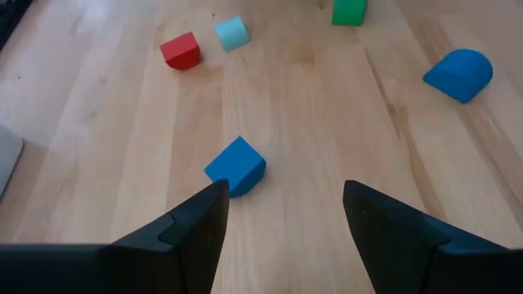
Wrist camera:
Prompt: Someone who gets it wrong says the pale blue block at (231, 33) is on which side of the gripper in the camera view, left or right?
Response: Right

Prompt: Would a stick that only spans the distance from the camera to the pale blue block at (231, 33) be long enough to touch the blue cube at (235, 166) from the camera?
Response: Yes

